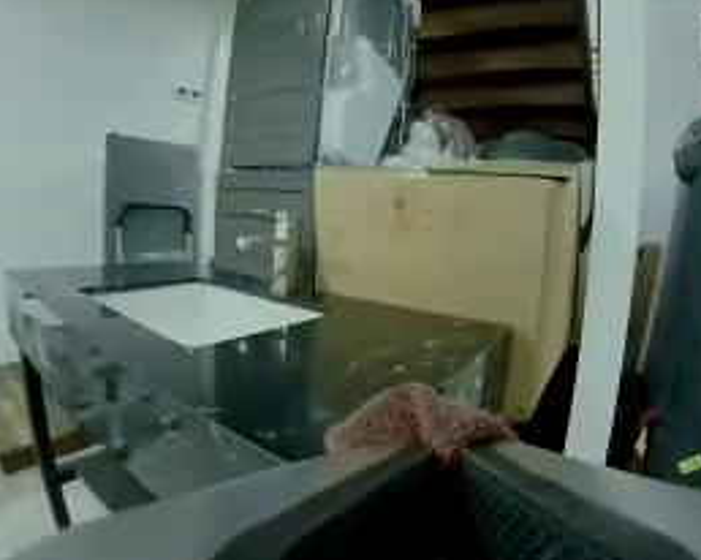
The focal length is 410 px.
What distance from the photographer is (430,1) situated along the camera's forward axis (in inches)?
76.69

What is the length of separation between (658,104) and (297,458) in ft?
6.683

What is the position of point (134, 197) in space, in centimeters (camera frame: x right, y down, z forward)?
(-136.8, -49.0, 249.9)

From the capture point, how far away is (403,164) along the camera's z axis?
821 millimetres

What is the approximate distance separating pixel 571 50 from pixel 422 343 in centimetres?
207.6

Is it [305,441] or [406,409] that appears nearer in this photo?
[406,409]

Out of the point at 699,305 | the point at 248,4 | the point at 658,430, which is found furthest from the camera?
the point at 248,4

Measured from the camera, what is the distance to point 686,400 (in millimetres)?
738

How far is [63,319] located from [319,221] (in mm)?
521

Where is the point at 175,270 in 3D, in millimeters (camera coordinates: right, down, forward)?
(-481, -21, 1128)

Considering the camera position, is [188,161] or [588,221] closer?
[588,221]

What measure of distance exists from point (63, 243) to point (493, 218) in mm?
2611

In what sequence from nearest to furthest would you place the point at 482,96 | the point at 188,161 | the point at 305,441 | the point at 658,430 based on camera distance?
the point at 305,441 < the point at 658,430 < the point at 482,96 < the point at 188,161

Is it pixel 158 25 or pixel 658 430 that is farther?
pixel 158 25

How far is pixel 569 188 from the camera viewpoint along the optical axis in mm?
634

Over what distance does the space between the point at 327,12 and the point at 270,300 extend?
3.098 feet

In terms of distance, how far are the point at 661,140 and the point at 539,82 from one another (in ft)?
3.010

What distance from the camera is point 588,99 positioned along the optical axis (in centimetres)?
196.5

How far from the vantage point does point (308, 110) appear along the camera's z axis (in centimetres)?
123.8

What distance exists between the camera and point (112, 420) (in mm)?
499

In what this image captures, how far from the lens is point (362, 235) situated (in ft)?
2.745

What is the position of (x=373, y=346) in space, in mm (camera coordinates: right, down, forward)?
(31, 94, 579)

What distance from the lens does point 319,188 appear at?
2.905 ft
